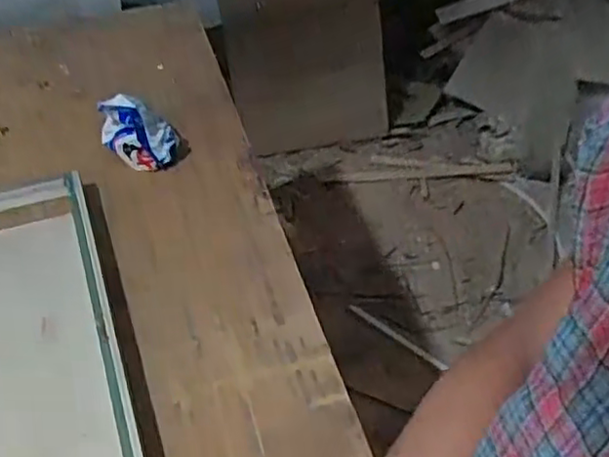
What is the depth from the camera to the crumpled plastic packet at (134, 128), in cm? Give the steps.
Opposite edges: (98, 102), (172, 163)
Physical size across the view ≈ 13.0 cm
Size in the image = √((172 - 98)² + (163 - 102)²) = 96 px
Focal length ≈ 640 px
Depth = focal length × physical size / size in the image = 640 × 13.0 / 96 = 86.7 cm
